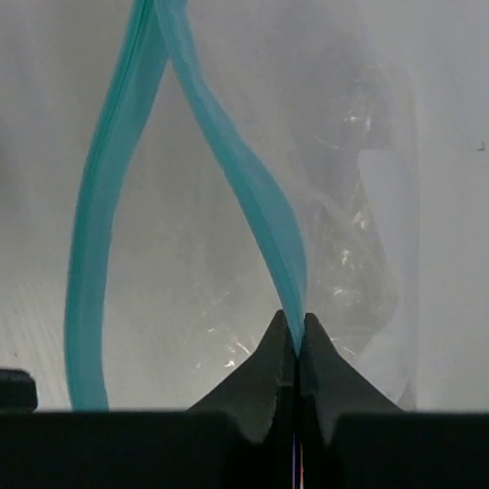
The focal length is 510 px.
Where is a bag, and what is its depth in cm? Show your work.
Location: (304, 121)
Endpoints: (84, 174), (415, 174)
Size in pixels = 415 - 84 = 331 px
Physical size ≈ 16.9 cm
Distance = focal length × physical size / size in pixels = 510 × 16.9 / 331 = 26.0 cm
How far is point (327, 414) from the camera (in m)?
0.077
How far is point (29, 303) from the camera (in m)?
0.247
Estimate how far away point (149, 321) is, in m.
0.260
